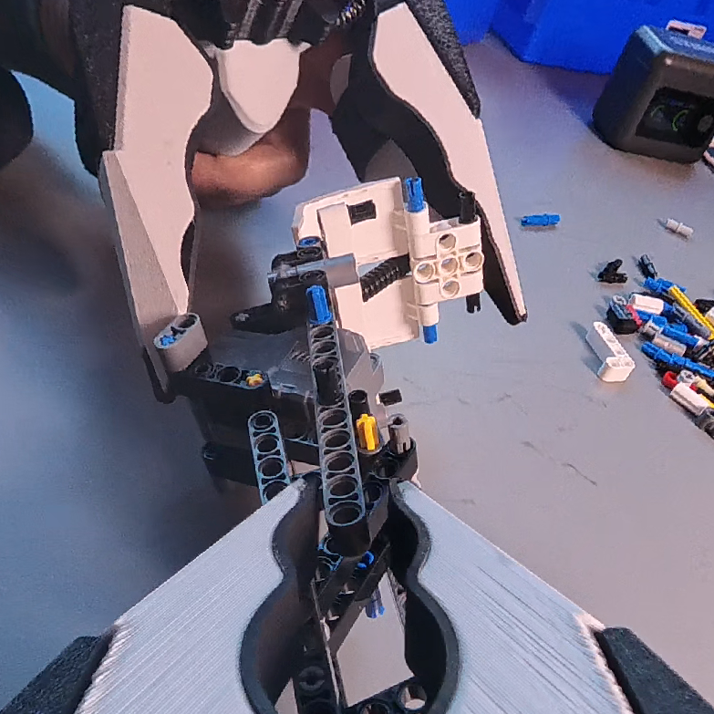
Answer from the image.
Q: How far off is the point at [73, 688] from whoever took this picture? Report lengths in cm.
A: 7.9 centimetres
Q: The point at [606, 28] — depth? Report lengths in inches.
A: 24.6 inches
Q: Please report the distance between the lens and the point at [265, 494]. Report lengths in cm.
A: 16.7 centimetres
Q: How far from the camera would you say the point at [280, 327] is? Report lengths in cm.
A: 21.3 centimetres
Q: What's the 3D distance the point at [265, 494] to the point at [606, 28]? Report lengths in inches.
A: 22.1 inches
